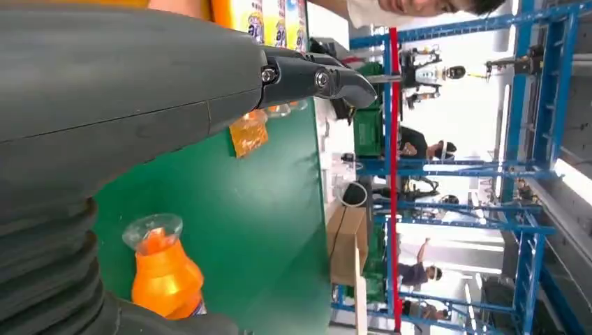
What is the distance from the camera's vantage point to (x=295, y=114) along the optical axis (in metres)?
0.781

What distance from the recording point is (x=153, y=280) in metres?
0.318

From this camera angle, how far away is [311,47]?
87.1 centimetres

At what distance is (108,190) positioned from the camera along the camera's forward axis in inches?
12.42

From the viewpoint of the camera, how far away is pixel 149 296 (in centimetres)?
31.5
